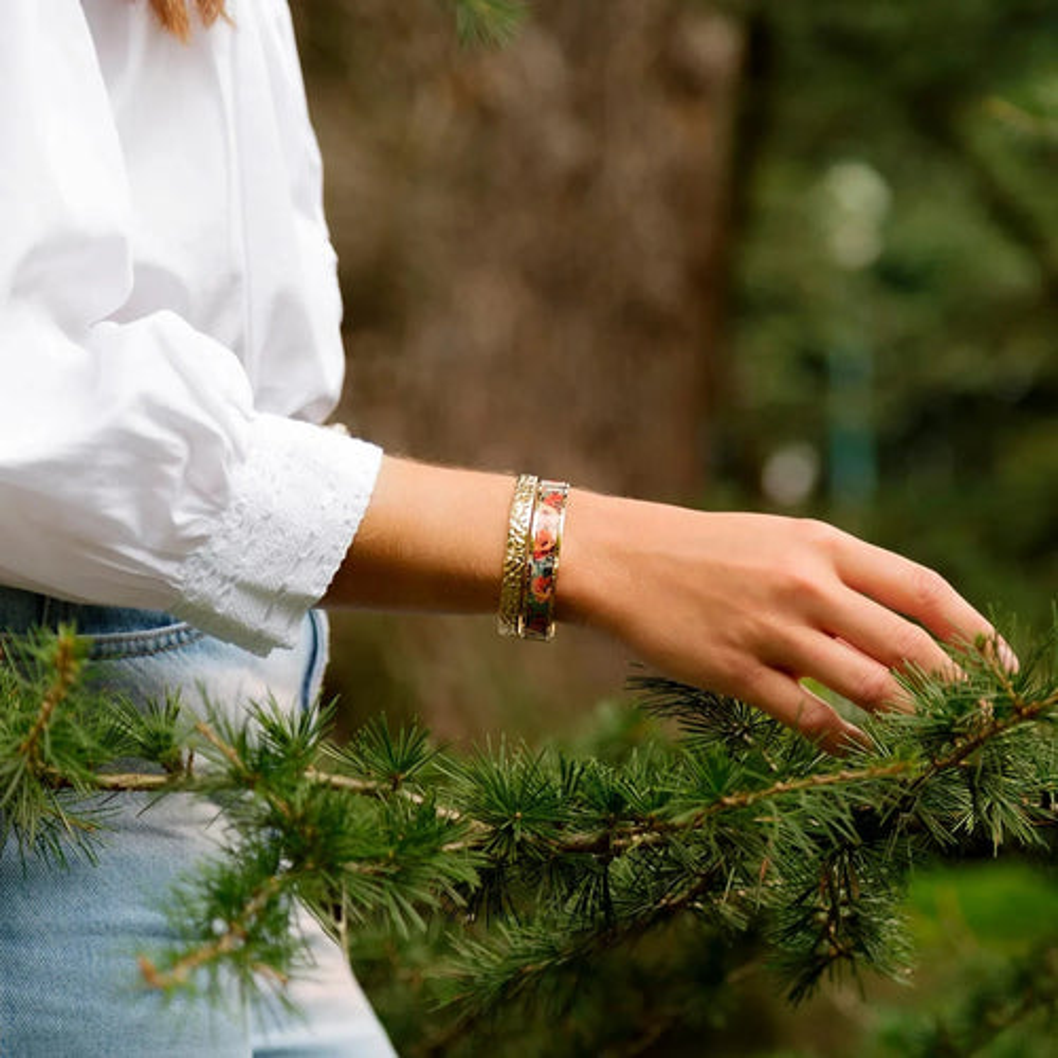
Q: Is the surface at x=204, y=430 at less than 360 mm from the camera? Format: JSON
A: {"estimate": false}
Q: Okay, the surface at x=305, y=324 versus the lace cuff trim located at x=278, y=534: which one's closer to the camera? Format: JSON
A: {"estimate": "lace cuff trim located at x=278, y=534"}
Q: Could you estimate how far the hammered gold bangle located at x=517, y=555 is from the camera (millimeters)? Format: JSON
A: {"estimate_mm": 902}
Q: Compute the depth of the surface at x=172, y=157 in camera coordinates. (Unit: millimeters) Format: JSON
A: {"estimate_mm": 975}
